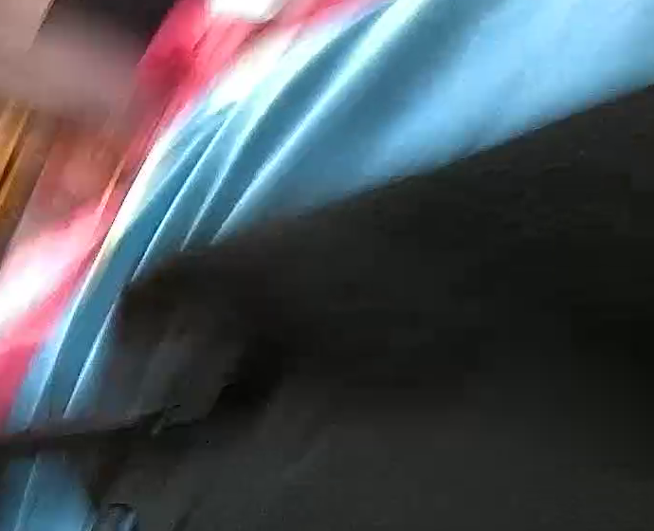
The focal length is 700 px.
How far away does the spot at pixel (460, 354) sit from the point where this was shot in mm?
Somewhere near 111 mm.

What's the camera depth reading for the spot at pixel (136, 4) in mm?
Looks like 2003 mm.

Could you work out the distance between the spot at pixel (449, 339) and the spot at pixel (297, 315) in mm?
I get 50 mm.

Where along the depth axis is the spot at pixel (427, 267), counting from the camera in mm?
Roughly 124 mm from the viewpoint.

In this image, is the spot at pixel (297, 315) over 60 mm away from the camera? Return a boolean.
True

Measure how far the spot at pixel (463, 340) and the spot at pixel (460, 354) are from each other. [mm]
Estimated: 2 mm.

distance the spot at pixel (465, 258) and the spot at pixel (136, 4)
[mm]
It's about 2130 mm.

